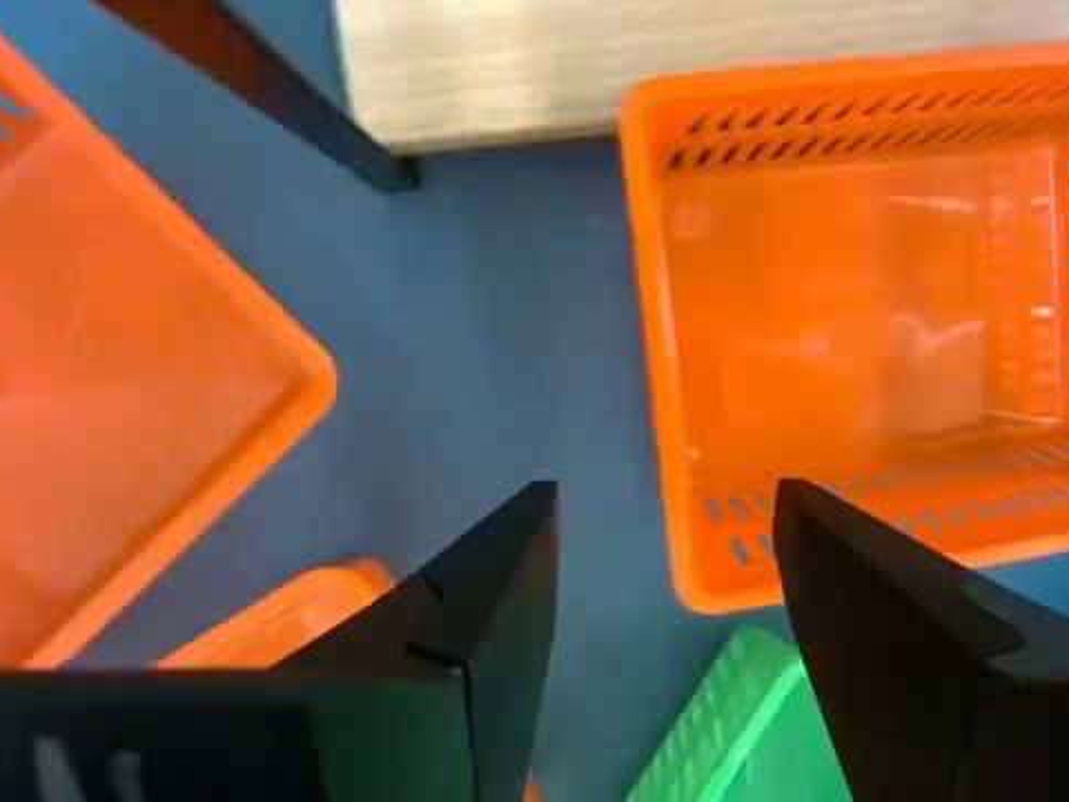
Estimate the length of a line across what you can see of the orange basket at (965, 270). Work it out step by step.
Physical span ≈ 11.0 cm
Edge pixels: (951, 55), (1007, 560)
Span in pixels = √((1007 − 951)² + (560 − 55)²) = 508 px
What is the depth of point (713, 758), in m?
0.170
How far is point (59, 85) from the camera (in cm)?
18.0
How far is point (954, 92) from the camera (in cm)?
16.0
